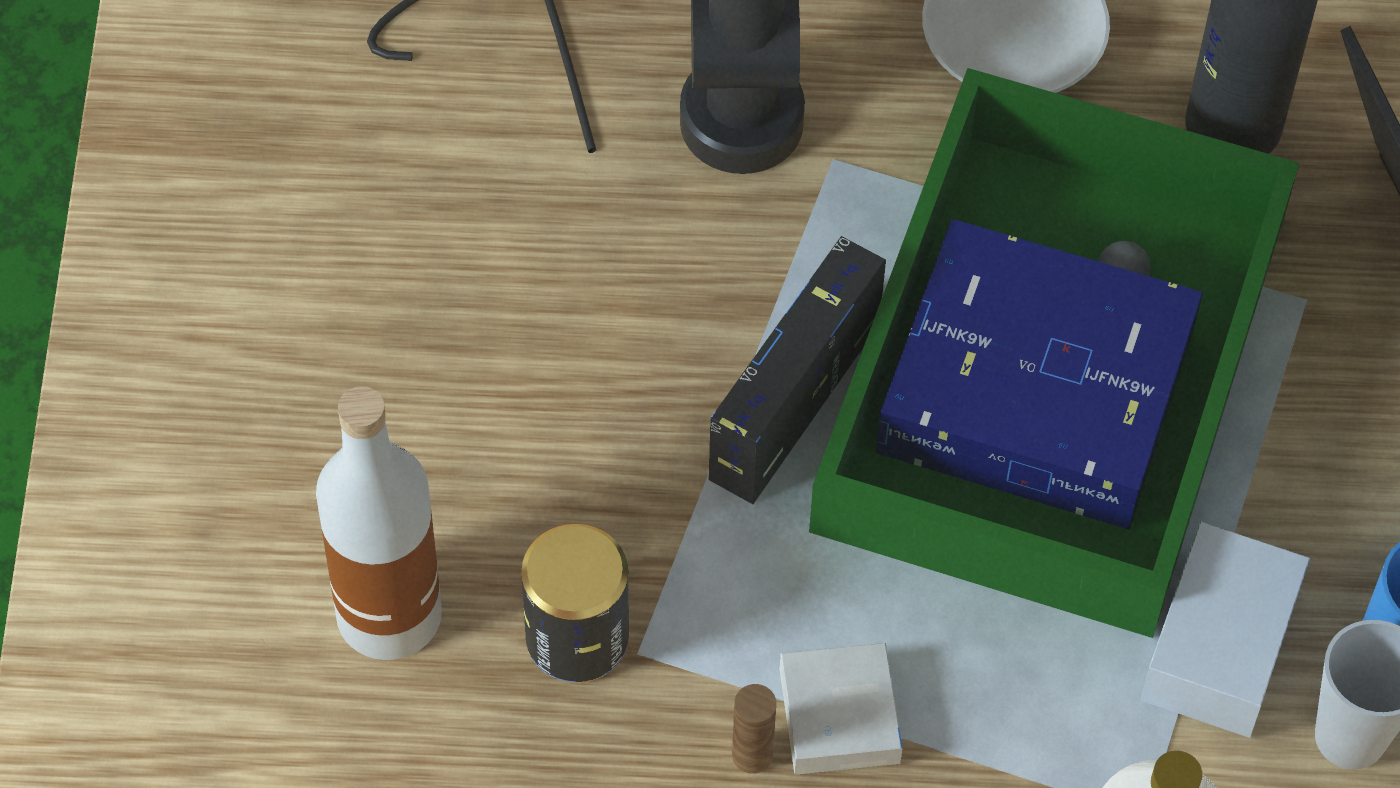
**Question:** From this vantage point, how far off is the box near (1038, 373), in centimeters? Don't use digits.
**Answer:** Two hundred seventy centimetres

**Question:** From this vantage point, how far off is the spot at pixel (1114, 182), in centimeters? Don't use digits.
**Answer:** Two hundred eighty-five centimetres

**Question:** From this vantage point, how far off is the spot at pixel (551, 284), in centimeters? Don't use digits.
**Answer:** Two hundred eighty-one centimetres

